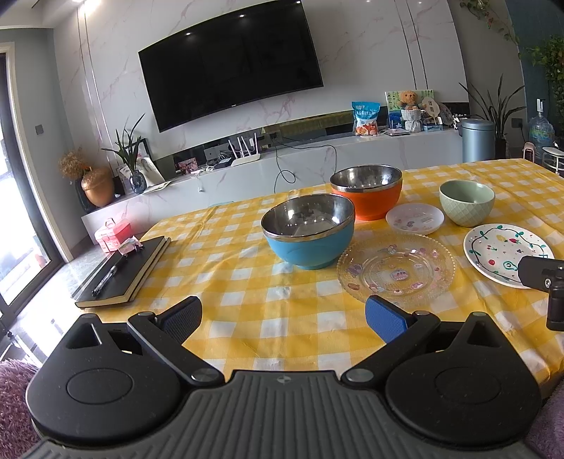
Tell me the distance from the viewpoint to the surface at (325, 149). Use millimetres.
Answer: 1606 millimetres.
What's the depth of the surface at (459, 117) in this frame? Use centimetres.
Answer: 148.7 centimetres.
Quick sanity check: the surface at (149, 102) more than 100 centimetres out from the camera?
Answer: Yes.
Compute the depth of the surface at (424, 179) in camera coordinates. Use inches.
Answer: 21.9 inches.
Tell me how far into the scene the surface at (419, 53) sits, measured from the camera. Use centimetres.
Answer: 141.6 centimetres.
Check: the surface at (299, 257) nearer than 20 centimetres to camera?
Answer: No.
